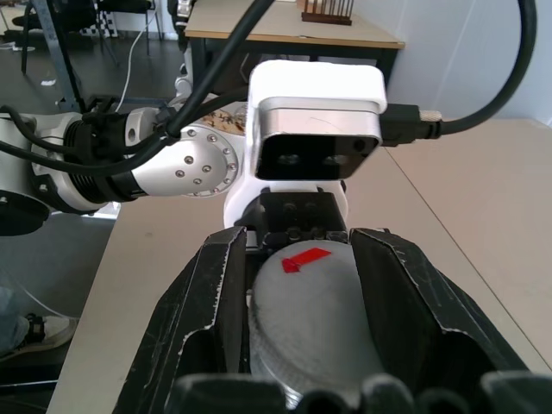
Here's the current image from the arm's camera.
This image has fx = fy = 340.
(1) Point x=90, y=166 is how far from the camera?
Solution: ~19.3 centimetres
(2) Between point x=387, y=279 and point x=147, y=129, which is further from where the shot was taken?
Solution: point x=147, y=129
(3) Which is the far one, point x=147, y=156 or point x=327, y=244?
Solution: point x=147, y=156
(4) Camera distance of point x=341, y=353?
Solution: ~8.5 centimetres
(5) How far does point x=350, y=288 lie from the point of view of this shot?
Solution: ~10.1 centimetres
